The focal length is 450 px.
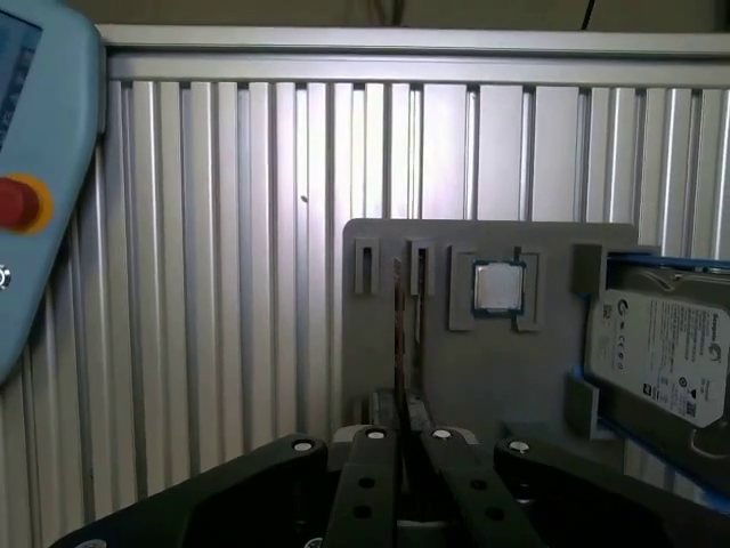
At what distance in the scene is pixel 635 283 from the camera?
261 mm

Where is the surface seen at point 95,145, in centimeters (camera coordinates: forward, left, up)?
(30.9, 18.7, 9.3)

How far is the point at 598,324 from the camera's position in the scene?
0.298 metres

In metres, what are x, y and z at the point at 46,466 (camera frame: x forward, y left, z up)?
(0.328, 0.236, -0.138)

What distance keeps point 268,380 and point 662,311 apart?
25.1cm

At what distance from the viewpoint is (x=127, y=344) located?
321 millimetres

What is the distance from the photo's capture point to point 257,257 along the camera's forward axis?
12.51 inches

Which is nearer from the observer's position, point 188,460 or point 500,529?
point 500,529

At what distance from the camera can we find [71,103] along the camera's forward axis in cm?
27.5

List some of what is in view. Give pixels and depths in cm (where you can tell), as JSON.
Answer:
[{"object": "grey holder", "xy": [456, 365], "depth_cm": 31.9}, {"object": "small silver chip", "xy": [499, 285], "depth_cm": 30.3}, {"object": "blue teach pendant", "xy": [34, 171], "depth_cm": 27.8}, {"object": "ram", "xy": [400, 332]}]

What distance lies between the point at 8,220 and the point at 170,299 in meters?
0.104

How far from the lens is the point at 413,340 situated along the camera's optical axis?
0.315 metres

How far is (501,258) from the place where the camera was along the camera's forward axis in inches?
12.20

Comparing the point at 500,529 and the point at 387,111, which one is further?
the point at 387,111

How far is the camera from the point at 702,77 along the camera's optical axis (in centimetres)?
31.2

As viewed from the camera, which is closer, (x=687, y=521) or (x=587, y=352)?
(x=687, y=521)

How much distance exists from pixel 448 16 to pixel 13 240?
326 mm

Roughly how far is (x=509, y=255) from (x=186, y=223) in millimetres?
226
